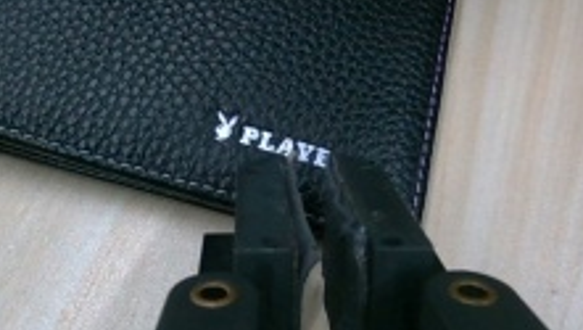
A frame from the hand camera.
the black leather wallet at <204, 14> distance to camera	5.0 in
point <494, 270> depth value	4.7 in
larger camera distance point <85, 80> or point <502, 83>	point <502, 83>
